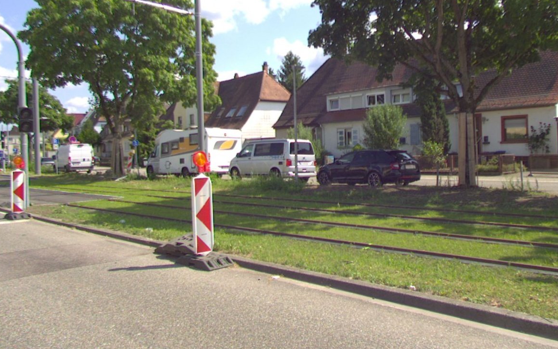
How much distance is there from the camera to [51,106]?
56.8 m

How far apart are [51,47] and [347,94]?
19903mm

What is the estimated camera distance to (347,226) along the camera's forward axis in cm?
981

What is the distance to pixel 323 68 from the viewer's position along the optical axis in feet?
140

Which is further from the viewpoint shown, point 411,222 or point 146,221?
point 146,221

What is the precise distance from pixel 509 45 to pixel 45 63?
2653cm

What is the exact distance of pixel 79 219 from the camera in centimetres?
1259

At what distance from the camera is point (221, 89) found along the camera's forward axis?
56498mm

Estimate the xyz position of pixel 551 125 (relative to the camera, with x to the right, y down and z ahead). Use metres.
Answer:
(14.76, -2.57, 24.80)

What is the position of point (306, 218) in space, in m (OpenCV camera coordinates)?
(0.67, 1.01, 11.46)

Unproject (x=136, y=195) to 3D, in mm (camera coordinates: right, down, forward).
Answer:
(-5979, 841, 20884)

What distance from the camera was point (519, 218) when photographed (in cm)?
1007

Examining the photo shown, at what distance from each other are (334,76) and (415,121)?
456 inches

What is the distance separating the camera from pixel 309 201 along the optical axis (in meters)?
15.5

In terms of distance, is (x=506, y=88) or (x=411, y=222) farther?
(x=506, y=88)

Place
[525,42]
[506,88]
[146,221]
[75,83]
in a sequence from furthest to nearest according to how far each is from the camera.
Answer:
1. [75,83]
2. [506,88]
3. [525,42]
4. [146,221]

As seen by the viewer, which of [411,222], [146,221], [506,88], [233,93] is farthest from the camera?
[233,93]

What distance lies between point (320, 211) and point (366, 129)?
697 inches

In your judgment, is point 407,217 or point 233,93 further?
point 233,93

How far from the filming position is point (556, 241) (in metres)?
7.56

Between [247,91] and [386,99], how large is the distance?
2053 cm

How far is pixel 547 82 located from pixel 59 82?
30.8 m

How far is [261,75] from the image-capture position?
50.3m
